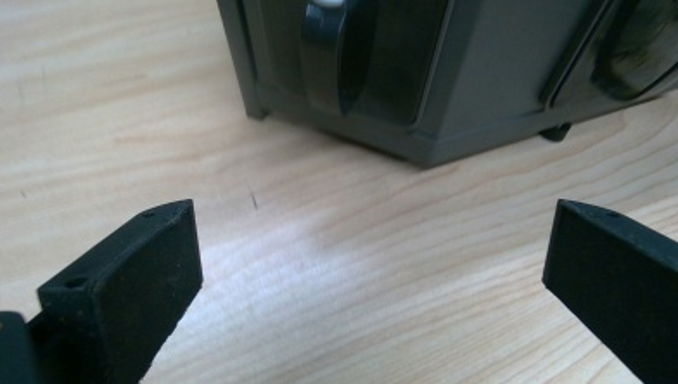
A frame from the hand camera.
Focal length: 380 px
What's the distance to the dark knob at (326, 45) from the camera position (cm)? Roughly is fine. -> Around 13 centimeters.
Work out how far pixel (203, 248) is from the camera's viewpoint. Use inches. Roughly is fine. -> 7 inches from the camera.
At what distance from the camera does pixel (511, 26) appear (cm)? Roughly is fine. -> It's 14 centimeters away.
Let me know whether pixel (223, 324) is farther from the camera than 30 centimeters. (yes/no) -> No
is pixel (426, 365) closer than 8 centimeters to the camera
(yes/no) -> No
